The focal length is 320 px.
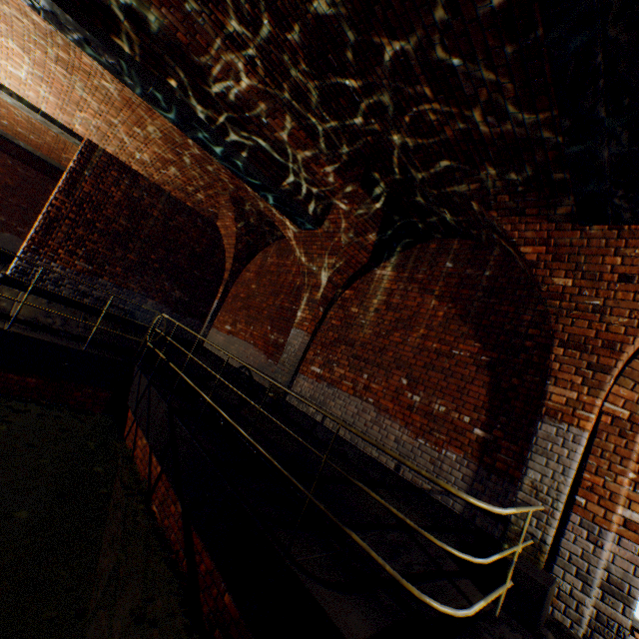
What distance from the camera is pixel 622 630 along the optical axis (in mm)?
3023

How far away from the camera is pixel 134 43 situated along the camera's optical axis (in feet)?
13.3

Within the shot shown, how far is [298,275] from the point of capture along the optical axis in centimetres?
854

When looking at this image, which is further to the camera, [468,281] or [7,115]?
[7,115]

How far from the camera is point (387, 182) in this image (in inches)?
198

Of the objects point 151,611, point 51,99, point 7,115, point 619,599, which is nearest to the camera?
point 619,599

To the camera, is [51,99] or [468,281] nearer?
[468,281]

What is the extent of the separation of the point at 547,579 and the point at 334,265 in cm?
558

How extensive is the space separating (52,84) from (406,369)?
352 inches

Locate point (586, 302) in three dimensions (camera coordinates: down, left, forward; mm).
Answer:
(-202, -3089, 3695)

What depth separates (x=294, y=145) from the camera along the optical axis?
495 cm

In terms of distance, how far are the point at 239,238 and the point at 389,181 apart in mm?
6014

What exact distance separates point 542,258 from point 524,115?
1.77m

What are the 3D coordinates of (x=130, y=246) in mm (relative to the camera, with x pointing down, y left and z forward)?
(-2030, 5233, 8836)

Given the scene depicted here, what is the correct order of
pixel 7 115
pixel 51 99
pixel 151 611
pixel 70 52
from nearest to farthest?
pixel 151 611 < pixel 70 52 < pixel 51 99 < pixel 7 115

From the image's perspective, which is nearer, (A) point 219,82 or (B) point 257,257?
(A) point 219,82

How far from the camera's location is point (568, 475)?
11.4 ft

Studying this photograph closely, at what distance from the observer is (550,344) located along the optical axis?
3.95 metres

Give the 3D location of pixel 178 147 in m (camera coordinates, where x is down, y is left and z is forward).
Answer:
(-3.74, 3.07, 6.95)

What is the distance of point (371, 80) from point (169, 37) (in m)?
2.55

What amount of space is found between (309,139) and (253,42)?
1.36 m

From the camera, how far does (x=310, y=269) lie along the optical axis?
7422 millimetres

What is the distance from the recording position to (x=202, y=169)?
7527 mm
